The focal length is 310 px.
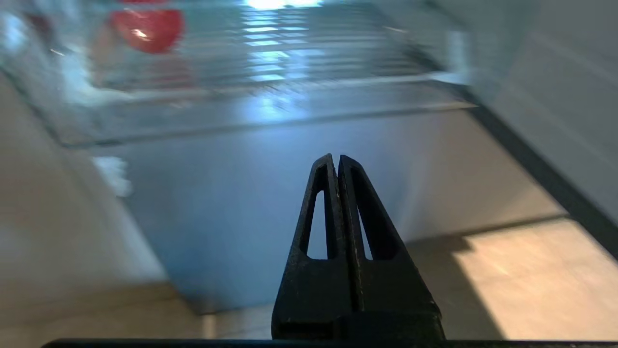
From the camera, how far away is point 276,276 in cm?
87.5

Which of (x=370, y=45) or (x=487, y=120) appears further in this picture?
(x=370, y=45)

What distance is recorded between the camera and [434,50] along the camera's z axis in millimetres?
464

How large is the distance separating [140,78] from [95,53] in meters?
0.069

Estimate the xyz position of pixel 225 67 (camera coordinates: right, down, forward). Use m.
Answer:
(-0.135, -0.172, 0.481)

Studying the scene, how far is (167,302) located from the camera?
97.2 cm

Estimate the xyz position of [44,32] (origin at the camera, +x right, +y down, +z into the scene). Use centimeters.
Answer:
(-36.5, -20.0, 41.5)

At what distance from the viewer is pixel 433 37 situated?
46.2 cm

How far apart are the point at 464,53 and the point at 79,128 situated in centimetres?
54.9

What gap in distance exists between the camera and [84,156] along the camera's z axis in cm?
57.0

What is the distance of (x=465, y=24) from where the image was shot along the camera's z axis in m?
0.392

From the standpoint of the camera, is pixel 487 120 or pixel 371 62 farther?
pixel 371 62

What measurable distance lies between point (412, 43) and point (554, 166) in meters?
0.327

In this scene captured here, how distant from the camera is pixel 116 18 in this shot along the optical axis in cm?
41.9

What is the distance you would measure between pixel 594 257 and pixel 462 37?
1293 mm

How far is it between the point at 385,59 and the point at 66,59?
48.7 cm

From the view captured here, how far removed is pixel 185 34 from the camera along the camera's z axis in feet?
1.548

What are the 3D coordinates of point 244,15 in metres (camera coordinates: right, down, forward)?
(-0.107, -0.258, 0.486)

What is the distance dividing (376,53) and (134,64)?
385mm

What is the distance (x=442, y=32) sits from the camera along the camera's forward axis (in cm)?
44.0
